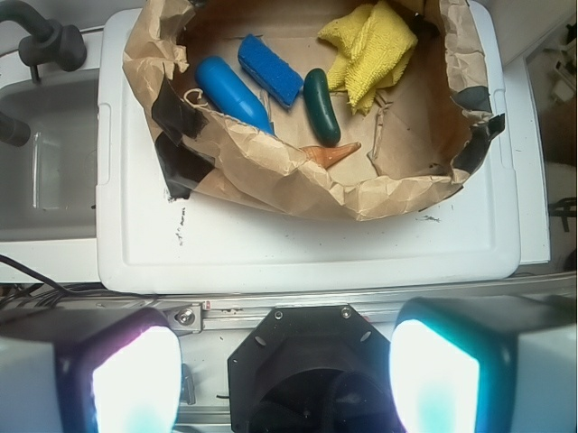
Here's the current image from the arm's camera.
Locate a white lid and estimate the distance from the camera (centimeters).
(298, 248), 27 cm
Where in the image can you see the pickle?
(321, 105)
